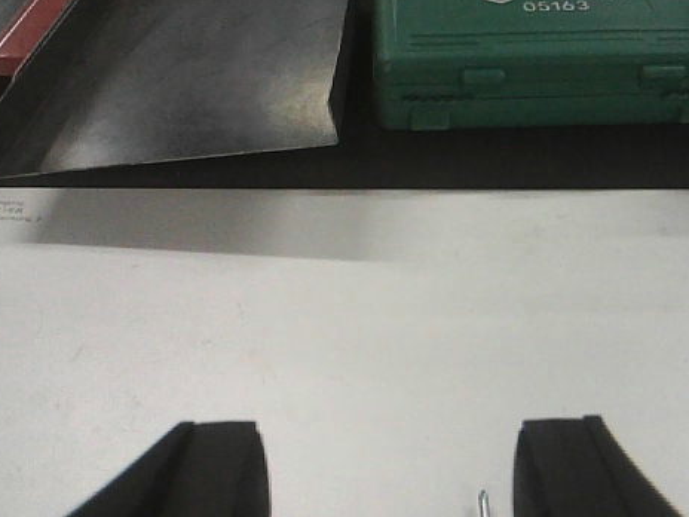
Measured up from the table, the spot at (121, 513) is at 344 mm.
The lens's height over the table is 424 mm.
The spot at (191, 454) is 336 mm above the table.
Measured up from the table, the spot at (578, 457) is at 338 mm.
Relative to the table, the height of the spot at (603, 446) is 337 mm.
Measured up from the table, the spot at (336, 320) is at 0 mm.
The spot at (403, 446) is 0 mm above the table.
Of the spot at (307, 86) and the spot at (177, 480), the spot at (307, 86) is lower.
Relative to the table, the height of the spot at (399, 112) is 62 mm.
